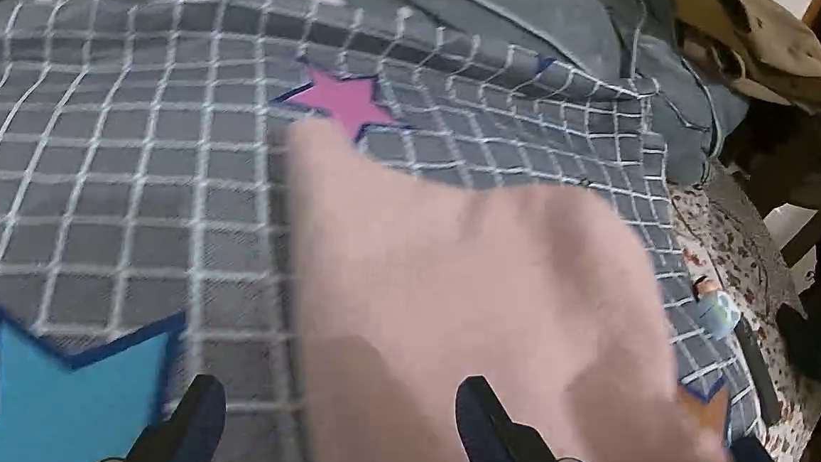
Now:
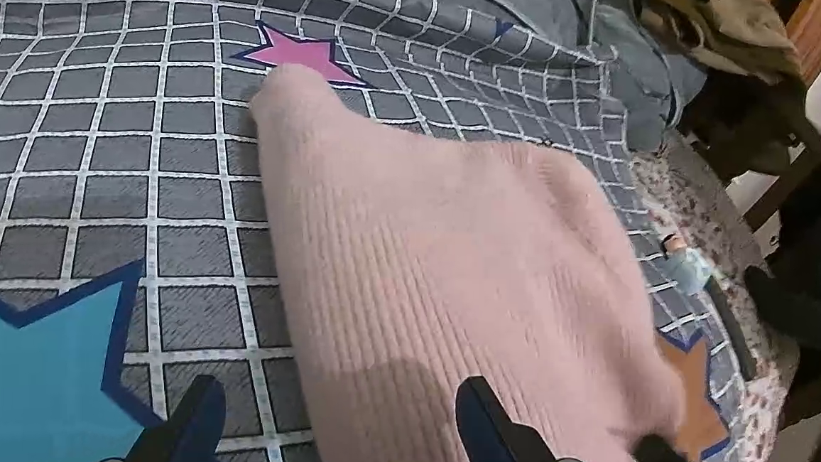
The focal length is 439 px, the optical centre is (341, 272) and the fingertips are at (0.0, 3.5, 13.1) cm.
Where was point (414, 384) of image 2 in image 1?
[427, 427]
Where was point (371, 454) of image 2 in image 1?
out of view
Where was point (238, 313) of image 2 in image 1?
[276, 366]
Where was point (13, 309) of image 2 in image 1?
[65, 353]
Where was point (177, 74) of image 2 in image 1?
[220, 118]
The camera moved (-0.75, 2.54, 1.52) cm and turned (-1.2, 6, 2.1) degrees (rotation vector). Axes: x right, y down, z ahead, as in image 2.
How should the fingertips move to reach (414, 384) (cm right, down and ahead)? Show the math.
Same point in image 1: (427, 427)
Lens distortion: too large to triangulate
Depth by eye ≈ 14.7 cm
Right of the camera ≈ 2.5 cm
Down from the camera ≈ 3.9 cm
From the fingertips = (right, down, depth) - fingertips = (2.5, 3.9, 14.7) - (0.0, 3.5, 13.1) = (2.5, 0.4, 1.6) cm
Between the fingers? maybe
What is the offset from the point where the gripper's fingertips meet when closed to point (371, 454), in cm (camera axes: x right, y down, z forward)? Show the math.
Same point in image 1: out of view, so can't triangulate
Depth by eye ≈ 13.8 cm
Right of the camera ≈ 1.0 cm
Down from the camera ≈ 6.1 cm
From the fingertips = (right, down, depth) - fingertips = (1.0, 6.1, 13.8) - (0.0, 3.5, 13.1) = (1.0, 2.6, 0.7) cm
Between the fingers? no
